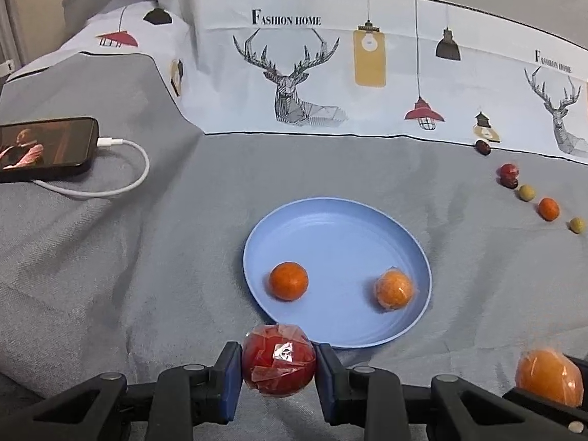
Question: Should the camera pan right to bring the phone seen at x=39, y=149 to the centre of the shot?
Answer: no

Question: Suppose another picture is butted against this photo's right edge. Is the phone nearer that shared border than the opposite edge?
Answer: no

